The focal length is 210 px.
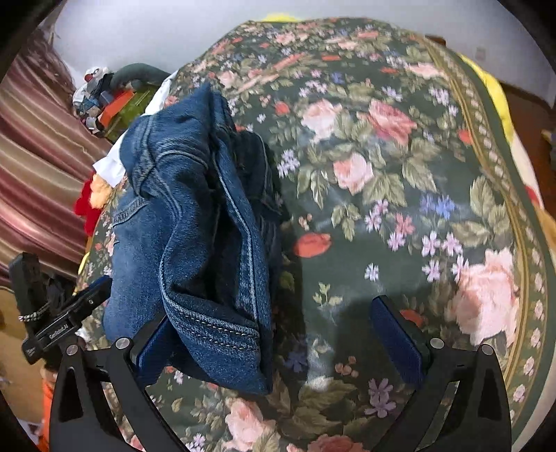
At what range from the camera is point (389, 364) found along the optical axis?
9.6cm

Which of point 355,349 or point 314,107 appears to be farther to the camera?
point 314,107

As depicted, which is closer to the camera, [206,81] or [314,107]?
[314,107]

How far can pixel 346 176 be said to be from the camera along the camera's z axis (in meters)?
0.158

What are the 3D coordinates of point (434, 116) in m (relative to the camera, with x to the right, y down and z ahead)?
(0.154, -0.118, 0.147)

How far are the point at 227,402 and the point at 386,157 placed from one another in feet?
0.735

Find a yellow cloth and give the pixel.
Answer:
(493, 90)

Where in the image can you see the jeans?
[197, 226]

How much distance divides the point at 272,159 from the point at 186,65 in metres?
0.688

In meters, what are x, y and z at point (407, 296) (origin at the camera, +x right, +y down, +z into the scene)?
(0.078, 0.037, 0.110)

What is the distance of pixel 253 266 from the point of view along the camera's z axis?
106 mm

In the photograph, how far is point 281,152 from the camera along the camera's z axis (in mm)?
191

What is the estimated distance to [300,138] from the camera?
0.186m

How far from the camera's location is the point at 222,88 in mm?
398

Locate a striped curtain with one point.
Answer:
(38, 173)

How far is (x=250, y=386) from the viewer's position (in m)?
0.090

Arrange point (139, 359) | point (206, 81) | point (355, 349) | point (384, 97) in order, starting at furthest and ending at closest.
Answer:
point (206, 81)
point (384, 97)
point (355, 349)
point (139, 359)

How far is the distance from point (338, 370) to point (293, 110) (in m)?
0.230

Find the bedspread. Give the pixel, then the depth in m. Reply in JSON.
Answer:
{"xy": [399, 191], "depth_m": 0.133}

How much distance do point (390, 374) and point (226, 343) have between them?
95 millimetres

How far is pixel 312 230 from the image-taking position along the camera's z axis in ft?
0.516
